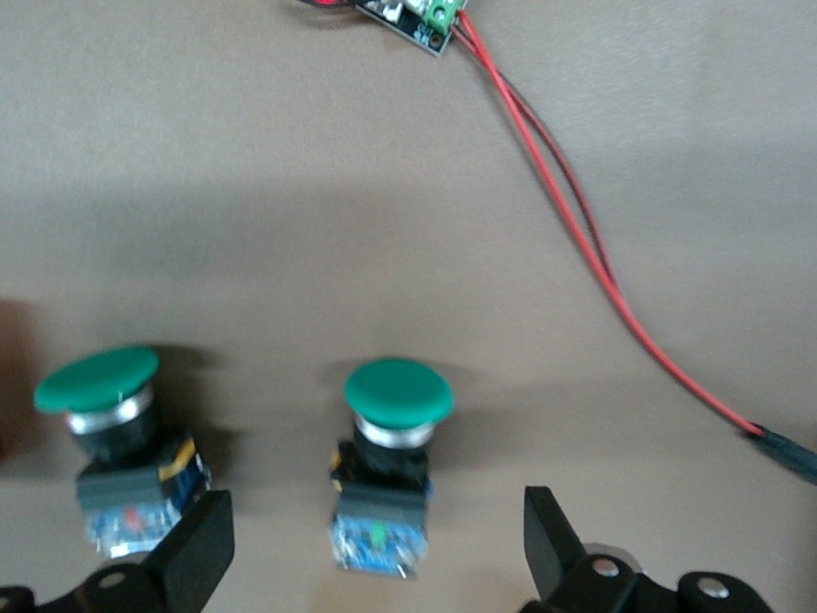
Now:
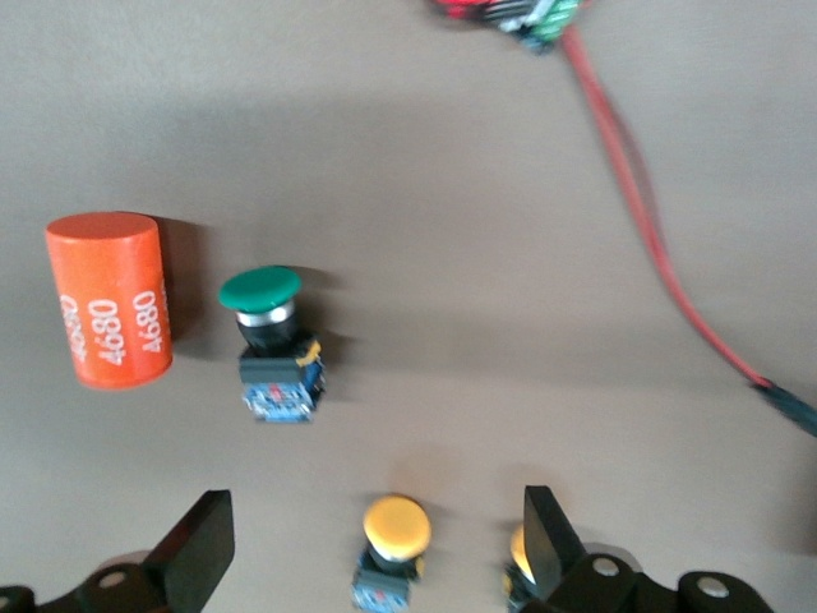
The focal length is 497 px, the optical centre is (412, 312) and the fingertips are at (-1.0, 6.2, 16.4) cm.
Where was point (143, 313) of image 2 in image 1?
out of view
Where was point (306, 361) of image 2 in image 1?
[174, 470]
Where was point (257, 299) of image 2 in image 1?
[94, 394]
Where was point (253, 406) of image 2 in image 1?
[104, 541]
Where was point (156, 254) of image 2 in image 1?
out of view
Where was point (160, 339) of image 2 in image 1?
out of view
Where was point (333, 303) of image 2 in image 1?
[211, 387]
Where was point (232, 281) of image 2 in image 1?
[60, 373]
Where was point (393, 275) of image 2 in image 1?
[285, 343]
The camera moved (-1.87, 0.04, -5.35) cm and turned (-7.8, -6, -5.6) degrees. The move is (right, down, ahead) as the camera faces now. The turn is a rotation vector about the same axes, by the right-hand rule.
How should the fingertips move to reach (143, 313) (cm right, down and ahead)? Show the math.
Match in image 1: out of view, so can't triangulate
Depth ≈ 24.4 cm
Right of the camera = (x - centre x) × depth / focal length = (143 - 412) × 24.4 / 497 = -13.2 cm
Down from the camera = (y - centre y) × depth / focal length = (313 - 312) × 24.4 / 497 = 0.0 cm
From the fingertips = (right, down, depth) - fingertips = (-13.2, 0.0, 24.4) - (-1.0, 6.2, 16.4) = (-12.2, -6.2, 8.0) cm
Is that point where the fingertips would close? no
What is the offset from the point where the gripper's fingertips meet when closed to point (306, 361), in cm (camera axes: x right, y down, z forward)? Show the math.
Match in image 1: (174, 470)
Lens distortion: small
Without the rotation = (174, 470) rotated by (7.8, 6, 5.6) degrees = (231, 374)
Disparity in x = 231 - 306 = -75 px
Pixels from centre = 231 - 412 = -181 px
Depth = (focal length × move right - pixels from centre × move ahead) / disparity = (497 × (-1.87) - (-181) × (-5.35)) / (-75) = (-929.39 - 968.35) / (-75) = -1897.74 / (-75) = 25.3 cm
Right of the camera = (x - centre x) × depth / focal length = (306 - 412) × 25.3 / 497 = -5.4 cm
Down from the camera = (y - centre y) × depth / focal length = (361 - 312) × 25.3 / 497 = 2.5 cm
From the fingertips = (right, down, depth) - fingertips = (-5.4, 2.5, 25.3) - (-1.0, 6.2, 16.4) = (-4.4, -3.7, 8.9) cm
Is that point where the fingertips would close? no
